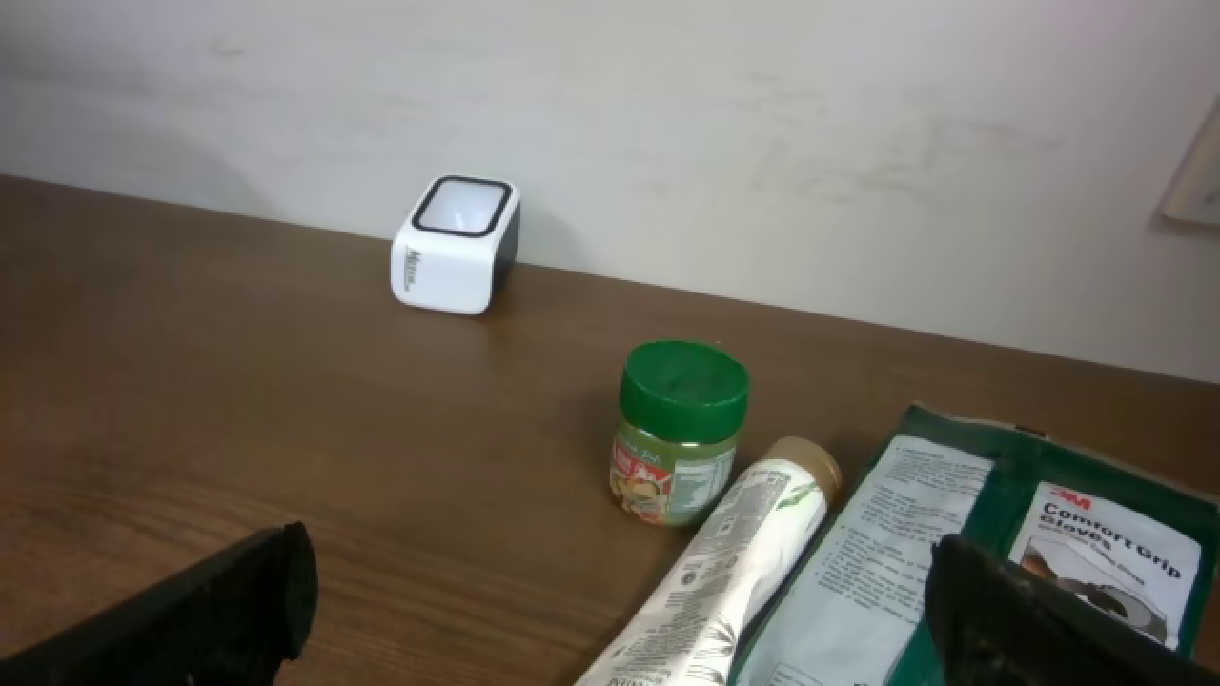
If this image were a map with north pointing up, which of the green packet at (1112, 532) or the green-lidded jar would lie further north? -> the green-lidded jar
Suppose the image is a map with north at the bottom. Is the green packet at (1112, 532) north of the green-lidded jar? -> yes
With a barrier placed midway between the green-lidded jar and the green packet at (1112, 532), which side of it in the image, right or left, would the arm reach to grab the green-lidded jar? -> left
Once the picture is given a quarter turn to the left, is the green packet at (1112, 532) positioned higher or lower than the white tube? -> higher
